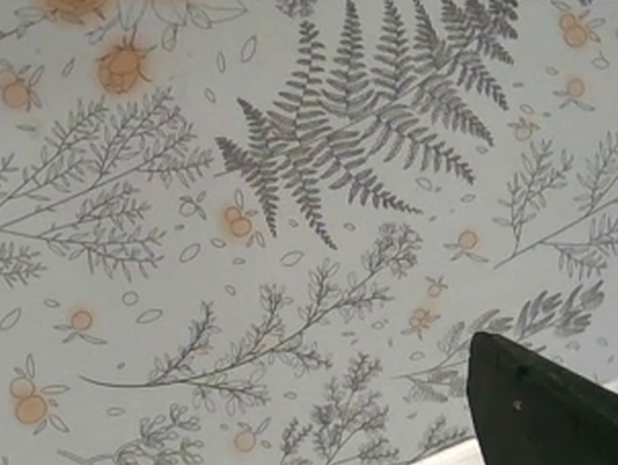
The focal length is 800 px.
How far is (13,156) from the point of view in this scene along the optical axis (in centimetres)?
32.1

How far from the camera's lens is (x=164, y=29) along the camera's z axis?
0.338 meters

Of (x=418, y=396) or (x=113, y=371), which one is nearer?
(x=113, y=371)

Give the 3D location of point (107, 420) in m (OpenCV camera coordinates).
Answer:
(-0.086, 0.081, 0.334)

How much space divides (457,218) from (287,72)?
4.04 inches

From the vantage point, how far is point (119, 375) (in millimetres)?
336

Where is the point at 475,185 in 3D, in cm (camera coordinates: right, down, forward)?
(7.6, -2.1, 38.0)

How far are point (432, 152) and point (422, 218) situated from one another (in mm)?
30

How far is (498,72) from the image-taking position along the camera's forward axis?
15.05 inches

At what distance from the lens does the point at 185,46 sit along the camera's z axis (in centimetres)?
34.1

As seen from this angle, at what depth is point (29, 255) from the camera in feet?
1.063

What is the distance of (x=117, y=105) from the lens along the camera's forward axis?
33.3 centimetres

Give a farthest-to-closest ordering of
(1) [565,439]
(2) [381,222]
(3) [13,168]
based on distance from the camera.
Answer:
(2) [381,222] → (3) [13,168] → (1) [565,439]

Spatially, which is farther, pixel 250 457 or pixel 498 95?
pixel 498 95

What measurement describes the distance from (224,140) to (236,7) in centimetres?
5.8

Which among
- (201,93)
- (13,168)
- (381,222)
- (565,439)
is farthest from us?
(381,222)

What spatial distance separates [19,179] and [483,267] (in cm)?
21.2

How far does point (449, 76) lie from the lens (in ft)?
1.231

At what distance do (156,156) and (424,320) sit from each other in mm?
143

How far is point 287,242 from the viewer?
355 millimetres

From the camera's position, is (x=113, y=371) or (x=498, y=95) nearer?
(x=113, y=371)

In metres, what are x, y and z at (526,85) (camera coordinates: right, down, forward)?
(0.100, -0.068, 0.386)

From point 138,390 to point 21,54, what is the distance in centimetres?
15.0
